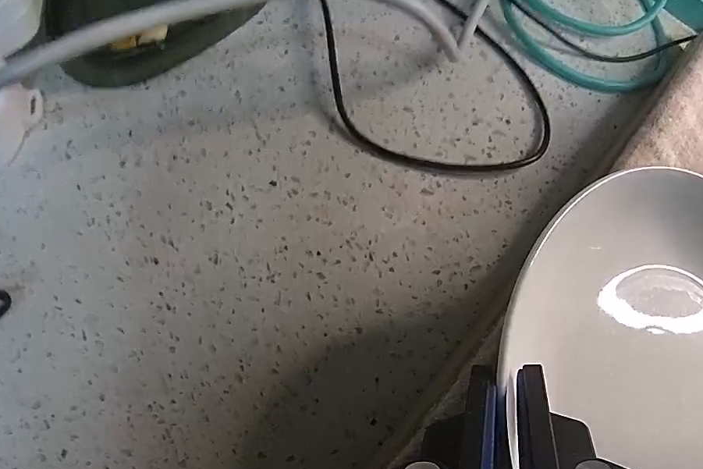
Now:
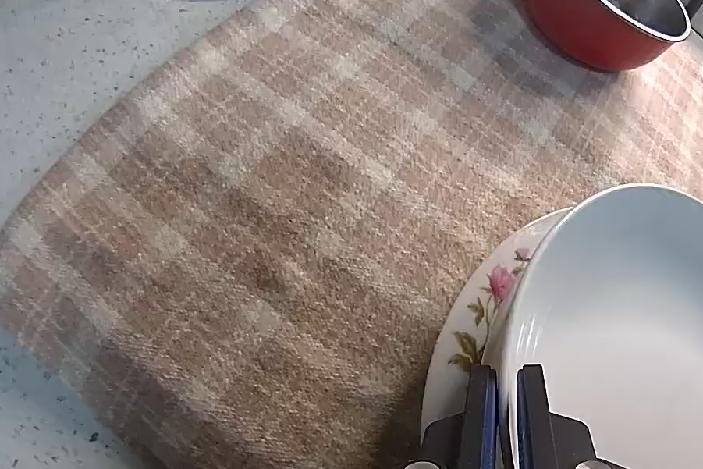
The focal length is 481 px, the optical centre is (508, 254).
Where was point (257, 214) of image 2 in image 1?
out of view
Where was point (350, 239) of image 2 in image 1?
out of view
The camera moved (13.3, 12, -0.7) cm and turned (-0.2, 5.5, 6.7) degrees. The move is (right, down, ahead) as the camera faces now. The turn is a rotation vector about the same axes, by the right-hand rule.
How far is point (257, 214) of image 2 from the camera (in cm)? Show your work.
Same point in image 1: out of view, so can't triangulate
Depth by eye ≈ 16.7 cm
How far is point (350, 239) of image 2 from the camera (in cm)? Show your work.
Same point in image 1: out of view, so can't triangulate
Depth by eye ≈ 18.2 cm
